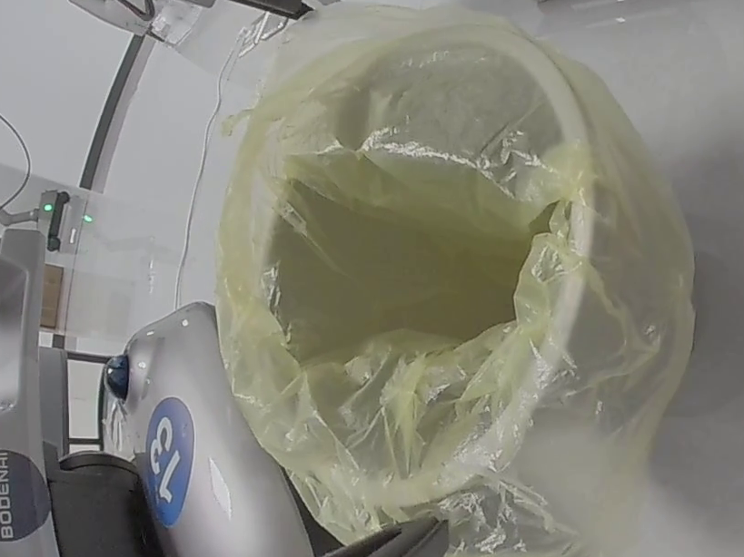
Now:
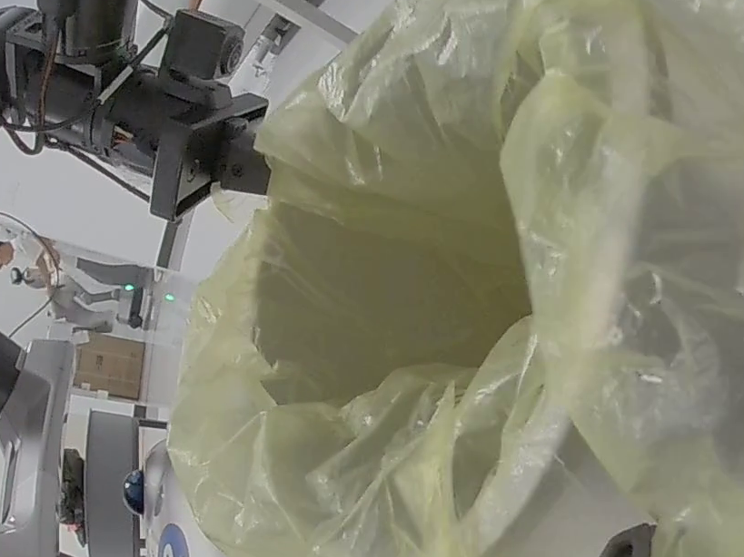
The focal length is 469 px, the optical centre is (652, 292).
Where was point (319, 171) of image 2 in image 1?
[333, 186]
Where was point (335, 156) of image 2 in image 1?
[360, 182]
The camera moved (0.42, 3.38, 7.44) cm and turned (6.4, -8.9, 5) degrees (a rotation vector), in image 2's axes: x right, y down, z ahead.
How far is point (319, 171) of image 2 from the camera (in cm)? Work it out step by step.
Same point in image 1: (333, 186)
Lens distortion: too large to triangulate
Depth ≈ 16.8 cm
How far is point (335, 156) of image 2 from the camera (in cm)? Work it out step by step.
Same point in image 1: (360, 182)
Lens distortion: too large to triangulate
Depth ≈ 16.3 cm
